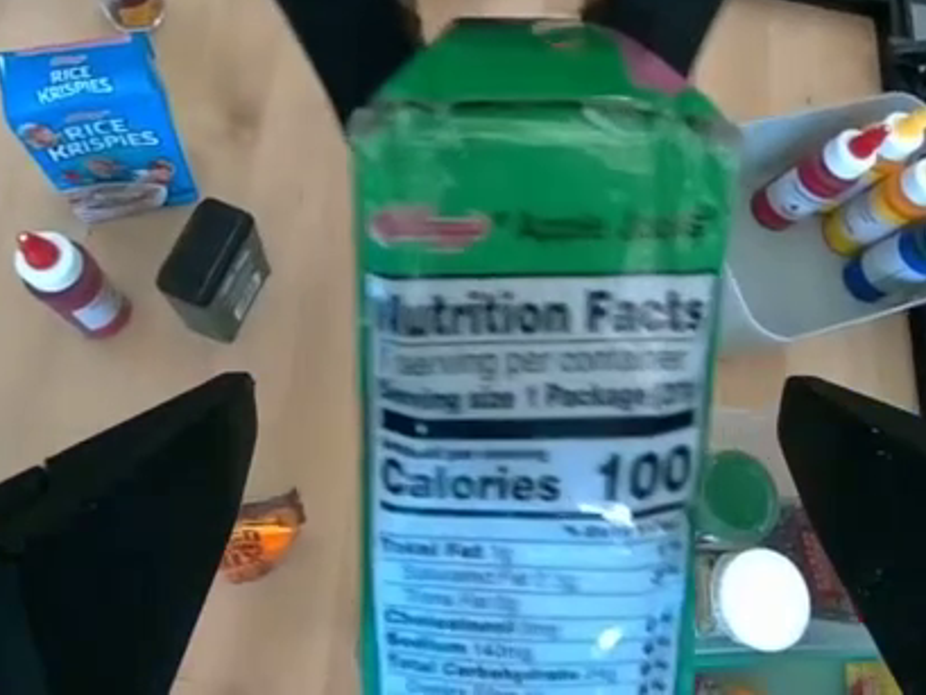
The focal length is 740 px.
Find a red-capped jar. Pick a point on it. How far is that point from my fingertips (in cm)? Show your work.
Where the fingertips would meet: pixel (527, 407), depth: about 10.9 cm
Red-capped jar: pixel (59, 272), depth: about 36.0 cm
Ahead = object depth - fingertip depth = 36.0 - 10.9 = 25.1 cm
Right of the fingertips: about -20.6 cm
Down from the fingertips: about -2.3 cm
Total distance = sqrt(ahead^2 + right^2 + down^2) = sqrt(25.1^2 + (-20.6)^2 + (-2.3)^2) = 32.6 cm
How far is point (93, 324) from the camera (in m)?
0.417
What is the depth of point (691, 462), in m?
0.077
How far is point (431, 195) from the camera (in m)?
0.070
